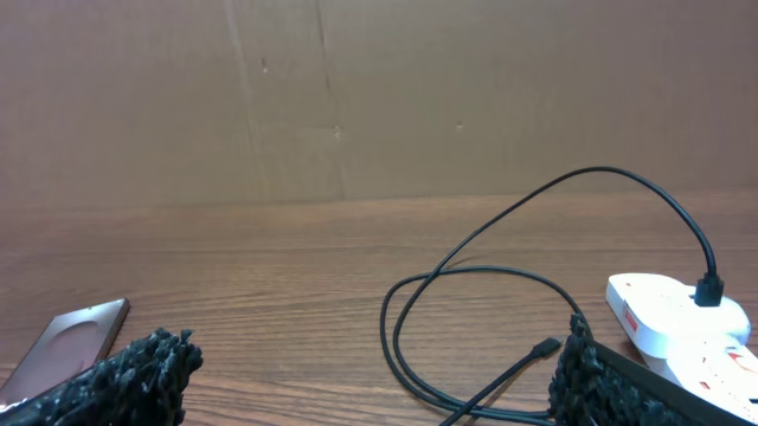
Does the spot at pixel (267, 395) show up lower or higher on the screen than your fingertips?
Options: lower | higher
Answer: lower
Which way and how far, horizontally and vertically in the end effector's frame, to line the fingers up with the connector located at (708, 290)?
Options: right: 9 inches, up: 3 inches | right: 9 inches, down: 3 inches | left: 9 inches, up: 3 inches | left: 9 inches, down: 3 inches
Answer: right: 9 inches, down: 3 inches
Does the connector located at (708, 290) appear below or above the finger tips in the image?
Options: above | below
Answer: above
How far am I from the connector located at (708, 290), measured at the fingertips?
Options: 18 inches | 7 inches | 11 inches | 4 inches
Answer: 11 inches
